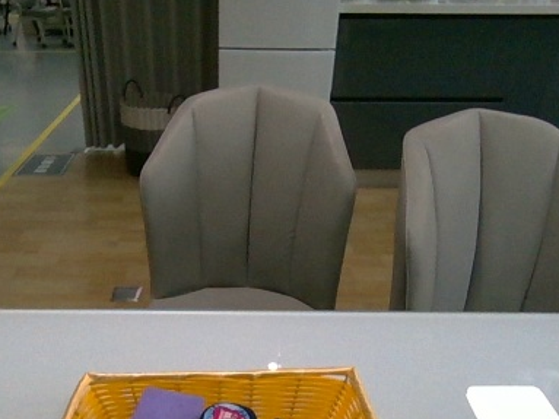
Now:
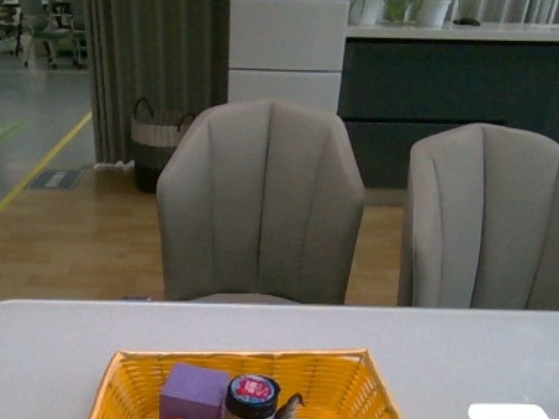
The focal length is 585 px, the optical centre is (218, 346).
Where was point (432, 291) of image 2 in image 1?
[427, 287]
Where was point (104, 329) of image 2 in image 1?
[78, 340]
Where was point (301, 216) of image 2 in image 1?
[289, 210]
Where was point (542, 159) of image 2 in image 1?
[541, 146]
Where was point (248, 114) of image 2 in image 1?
[235, 101]
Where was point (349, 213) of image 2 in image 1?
[340, 204]
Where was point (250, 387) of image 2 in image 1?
[224, 418]
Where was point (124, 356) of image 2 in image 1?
[93, 379]
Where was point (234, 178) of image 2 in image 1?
[219, 171]
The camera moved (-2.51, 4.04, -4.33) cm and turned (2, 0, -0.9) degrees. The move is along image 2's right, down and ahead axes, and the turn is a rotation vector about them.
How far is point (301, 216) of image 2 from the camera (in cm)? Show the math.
Match in image 1: (289, 210)
Lens distortion: small
Without the rotation = (289, 210) rotated by (-2, 0, 0.9) degrees = (290, 232)
Parallax in y = 232 - 216 = 16 px
Pixels from centre = 232 - 346 = -114 px
Depth = (focal length * move down - pixels from centre * move ahead) / parallax = (585 * 4.04 - (-114) * (-4.33)) / 16 = (2363.4 - 493.62) / 16 = 1869.78 / 16 = 116.9 cm
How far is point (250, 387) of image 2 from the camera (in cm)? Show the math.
Match in image 1: (224, 418)
Lens distortion: small
Without the rotation = (224, 418) rotated by (-2, 0, 0.9) degrees = (223, 439)
Parallax in y = 439 - 387 = 52 px
Pixels from centre = 439 - 346 = 93 px
Depth = (focal length * move down - pixels from centre * move ahead) / parallax = (585 * 4.04 - 93 * (-4.33)) / 52 = (2363.4 - (-402.69)) / 52 = 2766.09 / 52 = 53.2 cm
